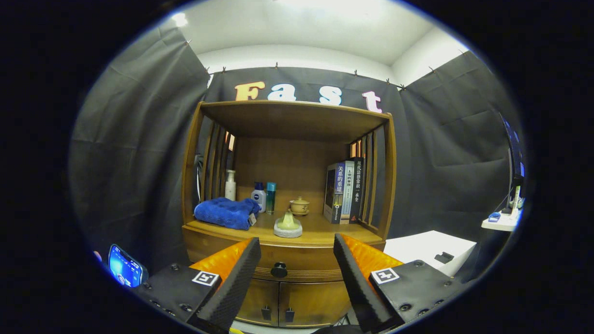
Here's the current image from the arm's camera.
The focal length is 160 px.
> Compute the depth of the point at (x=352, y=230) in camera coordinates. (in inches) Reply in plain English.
The point at (x=352, y=230) is at a depth of 17.3 in.
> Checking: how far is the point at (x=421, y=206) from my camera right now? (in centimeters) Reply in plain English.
The camera sees the point at (x=421, y=206) at a depth of 99.1 cm.
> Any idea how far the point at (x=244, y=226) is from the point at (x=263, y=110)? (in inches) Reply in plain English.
A straight line from the point at (x=244, y=226) to the point at (x=263, y=110) would be 14.8 in long.
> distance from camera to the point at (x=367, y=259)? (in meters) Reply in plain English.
In this image, the depth of the point at (x=367, y=259) is roughly 0.085 m.
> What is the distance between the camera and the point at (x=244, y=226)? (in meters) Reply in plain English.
The point at (x=244, y=226) lies at roughly 0.379 m from the camera.
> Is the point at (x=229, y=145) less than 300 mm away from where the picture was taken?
No
